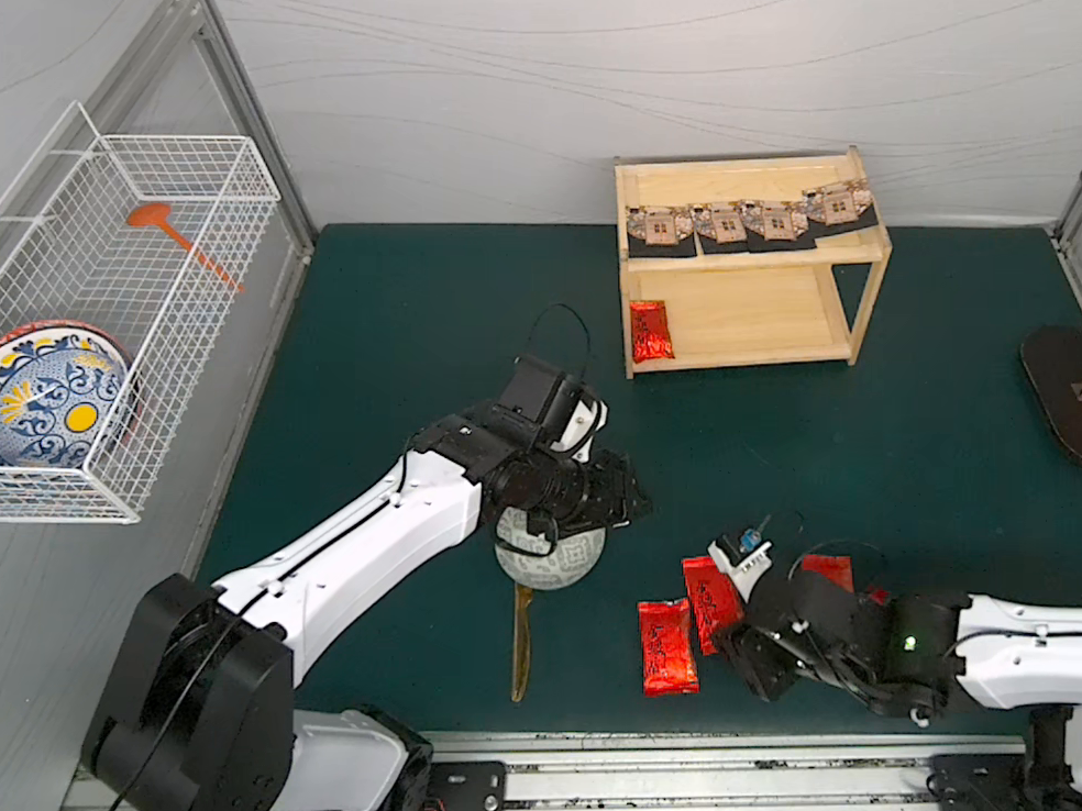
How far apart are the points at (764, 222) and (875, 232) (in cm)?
12.8
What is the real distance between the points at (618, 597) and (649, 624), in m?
0.054
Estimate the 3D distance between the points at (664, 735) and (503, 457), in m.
0.398
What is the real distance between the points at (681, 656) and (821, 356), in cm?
42.5
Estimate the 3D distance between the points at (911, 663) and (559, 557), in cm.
43.2
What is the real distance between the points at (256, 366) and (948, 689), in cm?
98.2
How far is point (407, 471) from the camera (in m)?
0.561
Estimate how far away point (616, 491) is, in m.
0.755
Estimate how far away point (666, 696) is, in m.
0.812
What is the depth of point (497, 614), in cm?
85.6
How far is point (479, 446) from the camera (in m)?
0.614
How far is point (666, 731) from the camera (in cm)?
80.3
